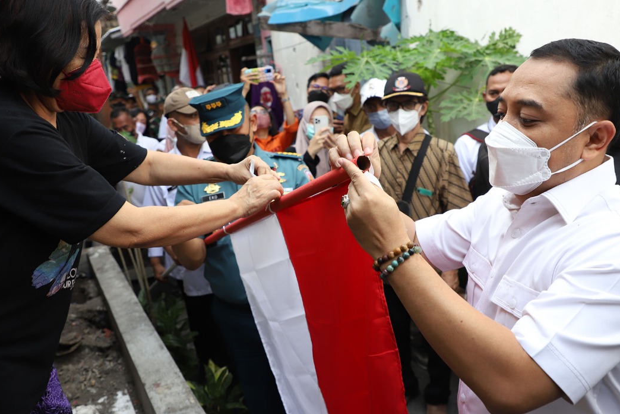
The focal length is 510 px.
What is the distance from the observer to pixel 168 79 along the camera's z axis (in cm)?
1987

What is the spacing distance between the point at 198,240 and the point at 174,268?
67.6 inches

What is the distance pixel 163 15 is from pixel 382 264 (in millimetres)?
13535

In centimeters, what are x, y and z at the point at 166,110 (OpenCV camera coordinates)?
(-129, -86, 453)

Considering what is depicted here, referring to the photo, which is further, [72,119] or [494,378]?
[72,119]

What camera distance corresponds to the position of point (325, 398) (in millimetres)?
2143

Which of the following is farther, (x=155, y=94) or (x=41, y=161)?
(x=155, y=94)

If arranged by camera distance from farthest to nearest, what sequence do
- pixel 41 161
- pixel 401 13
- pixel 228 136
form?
pixel 401 13, pixel 228 136, pixel 41 161

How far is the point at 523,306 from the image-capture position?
4.72 feet

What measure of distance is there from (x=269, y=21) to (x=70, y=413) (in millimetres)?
5835

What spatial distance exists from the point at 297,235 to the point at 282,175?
78cm

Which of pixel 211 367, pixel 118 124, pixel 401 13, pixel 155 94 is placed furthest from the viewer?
pixel 155 94

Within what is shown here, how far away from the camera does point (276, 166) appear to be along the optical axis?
301 cm

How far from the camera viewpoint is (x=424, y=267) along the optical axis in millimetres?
1304

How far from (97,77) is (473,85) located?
422cm

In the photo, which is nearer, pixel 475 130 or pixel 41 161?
pixel 41 161

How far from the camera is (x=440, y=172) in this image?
369cm

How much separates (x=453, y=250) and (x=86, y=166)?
4.38 feet

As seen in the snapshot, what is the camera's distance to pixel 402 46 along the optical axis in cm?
540

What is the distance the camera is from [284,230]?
2211mm

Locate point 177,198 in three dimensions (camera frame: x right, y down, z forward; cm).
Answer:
(-84, -5, 317)

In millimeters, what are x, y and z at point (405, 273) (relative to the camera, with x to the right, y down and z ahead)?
(246, 173, 1314)

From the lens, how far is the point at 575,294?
122cm
